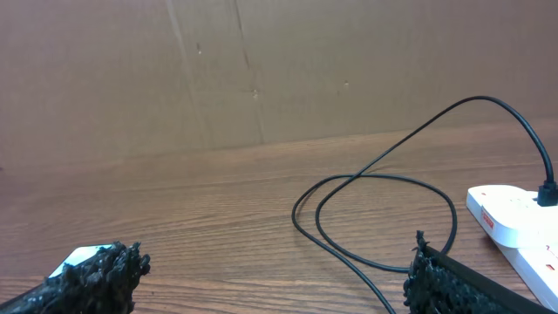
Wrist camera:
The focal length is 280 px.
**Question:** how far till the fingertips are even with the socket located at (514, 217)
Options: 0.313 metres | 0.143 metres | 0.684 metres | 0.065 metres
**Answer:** 0.143 metres

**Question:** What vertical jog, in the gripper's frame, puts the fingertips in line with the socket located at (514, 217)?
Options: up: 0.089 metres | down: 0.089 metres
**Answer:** down: 0.089 metres

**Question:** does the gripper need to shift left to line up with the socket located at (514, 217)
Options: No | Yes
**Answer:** No

